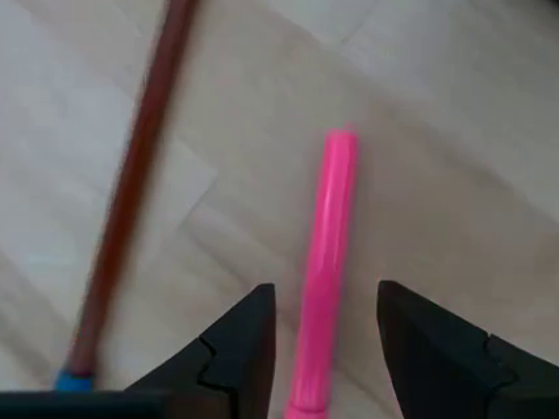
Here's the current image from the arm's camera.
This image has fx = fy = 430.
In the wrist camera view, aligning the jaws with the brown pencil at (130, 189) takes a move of 6.2 cm to the left and 1.6 cm up.
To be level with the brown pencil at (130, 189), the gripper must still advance 4.2 cm.
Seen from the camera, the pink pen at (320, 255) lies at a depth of 12.5 cm.
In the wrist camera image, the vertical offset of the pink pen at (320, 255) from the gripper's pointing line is 0.3 cm up.
